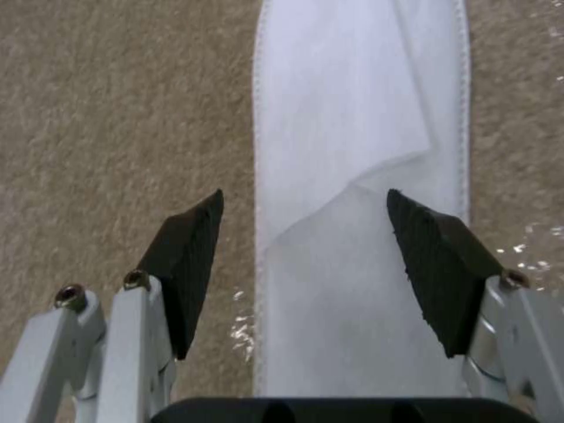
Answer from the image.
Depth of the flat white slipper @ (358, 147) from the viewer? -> 0.148 m.
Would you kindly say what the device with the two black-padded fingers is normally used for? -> Grasping and picking things up.
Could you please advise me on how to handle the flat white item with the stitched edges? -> Please hold it gently so that its thin, soft material isn't crumpled or torn.
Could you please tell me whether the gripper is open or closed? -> The gripper is open, with its two fingers apart.
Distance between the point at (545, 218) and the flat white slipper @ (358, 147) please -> 0.086 m.
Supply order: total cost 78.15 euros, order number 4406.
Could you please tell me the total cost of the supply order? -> 78.15 euros
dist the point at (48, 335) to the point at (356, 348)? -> 0.109 m.
